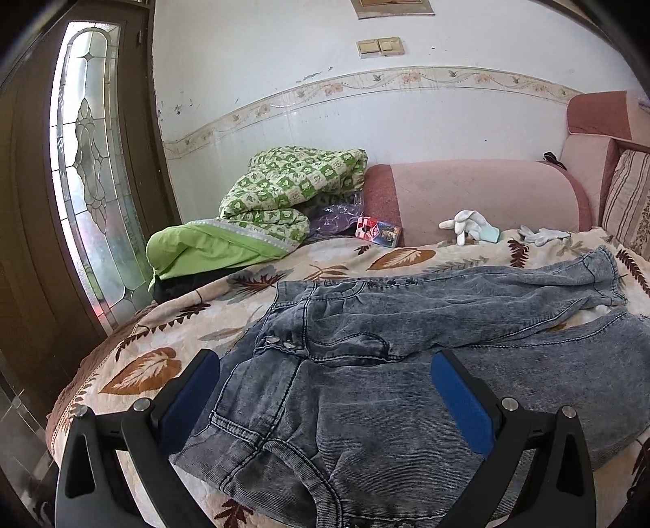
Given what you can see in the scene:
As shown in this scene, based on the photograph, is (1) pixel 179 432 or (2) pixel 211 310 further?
(2) pixel 211 310

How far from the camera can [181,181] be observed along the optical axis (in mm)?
1008

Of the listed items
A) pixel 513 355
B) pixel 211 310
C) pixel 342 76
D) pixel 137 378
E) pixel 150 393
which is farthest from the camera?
pixel 342 76

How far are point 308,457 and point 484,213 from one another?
0.673 meters

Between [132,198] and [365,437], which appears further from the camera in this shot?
[132,198]

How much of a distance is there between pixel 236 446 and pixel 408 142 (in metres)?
0.968

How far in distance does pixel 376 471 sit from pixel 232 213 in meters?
0.595

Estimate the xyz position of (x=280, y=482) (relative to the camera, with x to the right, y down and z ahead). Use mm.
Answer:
(-32, 150, 136)

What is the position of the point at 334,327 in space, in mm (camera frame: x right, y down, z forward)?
(13, 61, 308)

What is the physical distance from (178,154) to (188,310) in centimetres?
96.0

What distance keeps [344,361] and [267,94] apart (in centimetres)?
103.6

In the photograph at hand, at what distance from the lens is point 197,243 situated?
538 millimetres

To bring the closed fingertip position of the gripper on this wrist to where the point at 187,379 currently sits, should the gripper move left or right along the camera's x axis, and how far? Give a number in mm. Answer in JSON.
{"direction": "left", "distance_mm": 52}

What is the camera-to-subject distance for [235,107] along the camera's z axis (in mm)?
842

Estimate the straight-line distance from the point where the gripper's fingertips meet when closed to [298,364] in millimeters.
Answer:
139

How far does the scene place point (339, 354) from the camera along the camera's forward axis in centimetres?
26.8

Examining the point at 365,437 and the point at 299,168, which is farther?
the point at 299,168

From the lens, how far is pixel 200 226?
0.531m

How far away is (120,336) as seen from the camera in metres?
0.393

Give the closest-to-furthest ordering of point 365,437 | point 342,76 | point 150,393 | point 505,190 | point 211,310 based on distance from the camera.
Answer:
point 365,437 < point 150,393 < point 211,310 < point 505,190 < point 342,76

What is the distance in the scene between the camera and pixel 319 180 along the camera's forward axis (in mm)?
632

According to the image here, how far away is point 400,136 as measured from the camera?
777 mm

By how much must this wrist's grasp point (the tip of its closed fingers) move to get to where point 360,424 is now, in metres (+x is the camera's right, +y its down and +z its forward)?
(0.030, 0.082, 0.044)

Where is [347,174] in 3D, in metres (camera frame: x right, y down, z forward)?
(0.068, -0.303, 0.678)

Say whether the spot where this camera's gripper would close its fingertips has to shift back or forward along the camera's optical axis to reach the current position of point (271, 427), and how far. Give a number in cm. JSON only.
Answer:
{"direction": "forward", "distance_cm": 5.2}

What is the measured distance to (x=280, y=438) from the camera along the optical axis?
0.173 m

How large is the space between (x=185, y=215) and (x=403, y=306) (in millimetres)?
1121
